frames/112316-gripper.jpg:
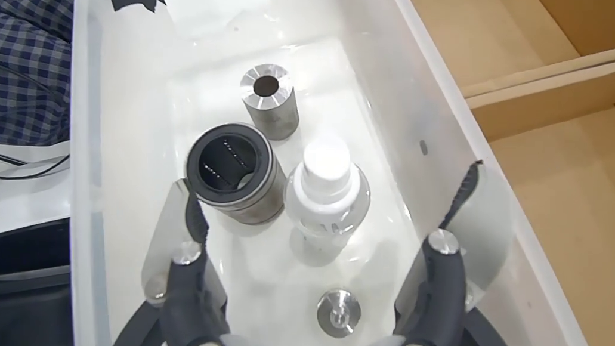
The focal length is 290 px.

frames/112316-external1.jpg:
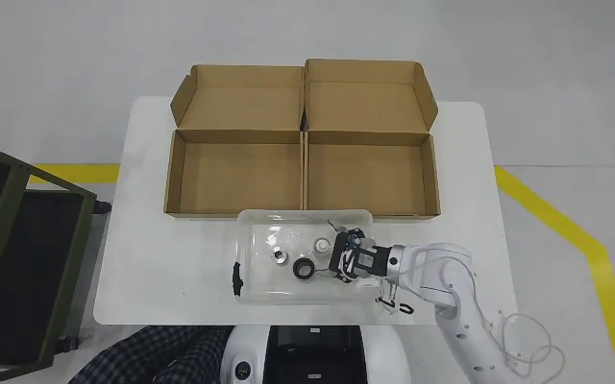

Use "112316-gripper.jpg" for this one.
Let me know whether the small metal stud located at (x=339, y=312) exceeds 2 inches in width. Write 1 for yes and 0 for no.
0
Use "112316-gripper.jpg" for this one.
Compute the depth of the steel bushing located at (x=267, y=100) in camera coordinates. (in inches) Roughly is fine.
I'd estimate 8 inches.
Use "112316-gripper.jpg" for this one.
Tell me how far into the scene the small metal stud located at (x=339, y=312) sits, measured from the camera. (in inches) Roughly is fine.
About 6 inches from the camera.
